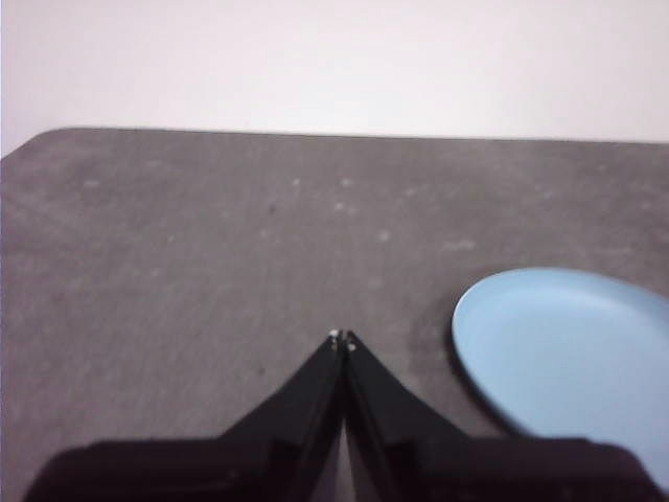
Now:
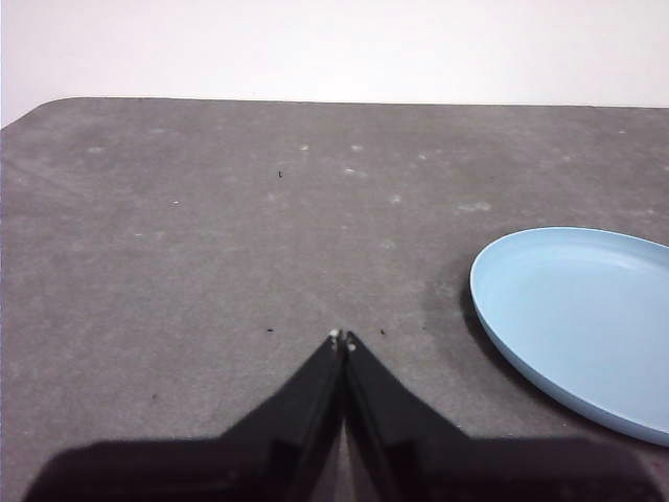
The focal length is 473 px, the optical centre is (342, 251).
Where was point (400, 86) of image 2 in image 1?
[390, 120]
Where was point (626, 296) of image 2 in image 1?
[600, 337]
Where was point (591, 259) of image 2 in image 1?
[568, 300]
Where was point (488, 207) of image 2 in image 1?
[472, 245]
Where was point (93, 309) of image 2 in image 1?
[91, 350]
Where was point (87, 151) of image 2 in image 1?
[84, 184]
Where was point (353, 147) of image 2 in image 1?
[344, 182]
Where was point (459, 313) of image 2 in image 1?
[442, 354]
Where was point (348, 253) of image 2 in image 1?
[338, 292]
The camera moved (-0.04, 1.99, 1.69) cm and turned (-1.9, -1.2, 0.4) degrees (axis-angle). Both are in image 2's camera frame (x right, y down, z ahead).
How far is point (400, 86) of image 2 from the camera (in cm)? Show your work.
Match in image 1: (390, 120)
Lens distortion: small
Corrected for the turn = (390, 120) rotated by (1.9, 1.2, -0.4) degrees = (400, 102)
Disparity in y = 102 - 86 = 16 px
Pixels from centre = 102 - 251 = -149 px
Depth = (focal length * move down - pixels from centre * move ahead) / disparity = (473 * 1.99 - (-149) * 1.69) / 16 = (941.27 - (-251.81)) / 16 = 1193.08 / 16 = 74.6 cm
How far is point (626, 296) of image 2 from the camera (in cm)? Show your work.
Match in image 1: (600, 337)
Lens distortion: small
Corrected for the turn = (600, 337) rotated by (1.9, 1.2, -0.4) degrees = (612, 320)
Disparity in y = 320 - 296 = 24 px
Pixels from centre = 320 - 251 = 69 px
Depth = (focal length * move down - pixels from centre * move ahead) / disparity = (473 * 1.99 - 69 * 1.69) / 24 = (941.27 - 116.61) / 24 = 824.66 / 24 = 34.4 cm
